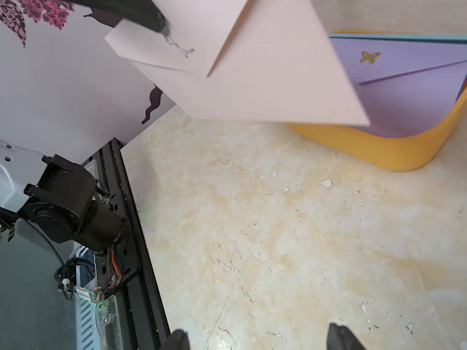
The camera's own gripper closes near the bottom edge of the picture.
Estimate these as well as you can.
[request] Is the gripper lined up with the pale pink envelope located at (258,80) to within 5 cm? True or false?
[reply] false
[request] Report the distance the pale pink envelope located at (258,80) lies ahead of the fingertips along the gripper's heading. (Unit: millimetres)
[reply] around 124 mm
